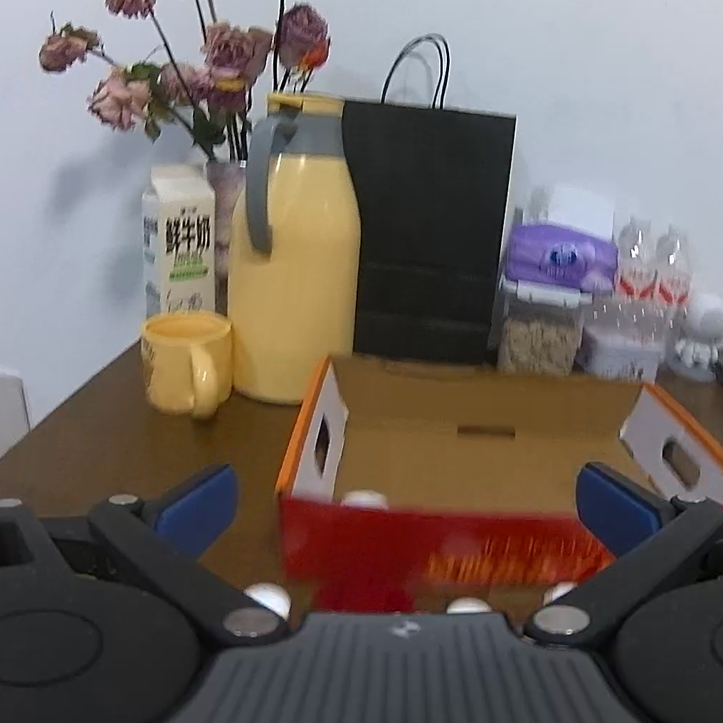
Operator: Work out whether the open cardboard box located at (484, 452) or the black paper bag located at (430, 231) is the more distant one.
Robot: The black paper bag is the farther one.
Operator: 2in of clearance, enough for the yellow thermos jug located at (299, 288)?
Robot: No
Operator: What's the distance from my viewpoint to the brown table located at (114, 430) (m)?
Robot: That's 0.441m.
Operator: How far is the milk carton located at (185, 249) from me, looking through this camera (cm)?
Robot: 57.9cm.
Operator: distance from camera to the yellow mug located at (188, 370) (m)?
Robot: Estimated at 0.474m.
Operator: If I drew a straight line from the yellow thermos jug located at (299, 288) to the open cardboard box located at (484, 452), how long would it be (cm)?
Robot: Close to 23.7cm.
